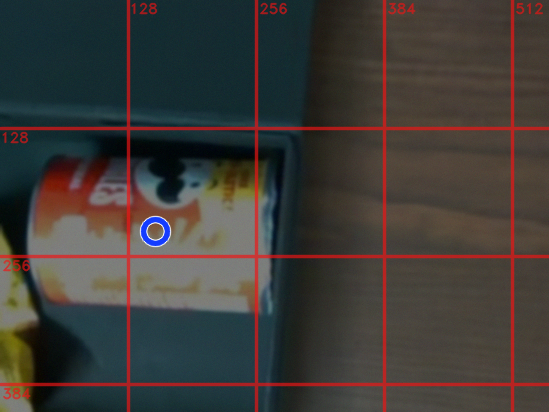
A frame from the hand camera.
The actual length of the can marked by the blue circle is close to 0.098 m.
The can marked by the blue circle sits 0.278 m from the camera.
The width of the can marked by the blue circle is 0.064 m.
